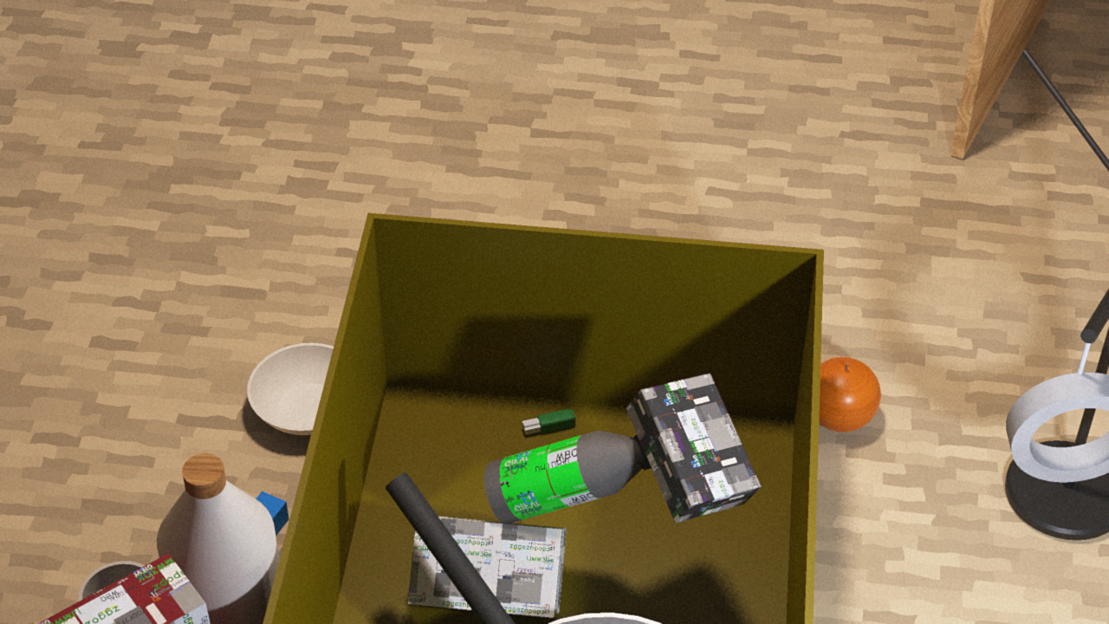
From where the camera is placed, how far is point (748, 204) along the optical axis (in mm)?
2114

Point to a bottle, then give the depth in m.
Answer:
[562, 474], 1.663 m

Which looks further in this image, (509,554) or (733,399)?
(733,399)

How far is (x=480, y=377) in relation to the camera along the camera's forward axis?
6.287 feet

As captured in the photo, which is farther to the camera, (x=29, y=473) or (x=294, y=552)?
(x=29, y=473)

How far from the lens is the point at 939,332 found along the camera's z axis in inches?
78.31

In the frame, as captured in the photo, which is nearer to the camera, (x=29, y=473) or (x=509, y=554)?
(x=509, y=554)

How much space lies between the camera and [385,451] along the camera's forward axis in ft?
6.160

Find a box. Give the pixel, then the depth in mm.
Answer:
(500, 562), 1696 mm

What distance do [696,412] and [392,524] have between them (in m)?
0.337

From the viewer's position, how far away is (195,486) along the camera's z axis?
4.782ft

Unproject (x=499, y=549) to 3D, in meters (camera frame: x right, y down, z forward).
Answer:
(-0.046, 0.199, 1.697)

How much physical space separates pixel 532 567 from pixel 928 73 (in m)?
0.862

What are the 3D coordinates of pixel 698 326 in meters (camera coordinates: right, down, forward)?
(0.130, 0.013, 1.833)

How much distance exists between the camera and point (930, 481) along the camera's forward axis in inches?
73.21

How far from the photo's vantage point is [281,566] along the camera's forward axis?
1519mm

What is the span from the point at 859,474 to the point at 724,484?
294mm

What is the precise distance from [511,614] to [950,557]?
39.3cm

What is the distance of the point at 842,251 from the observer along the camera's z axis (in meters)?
2.066
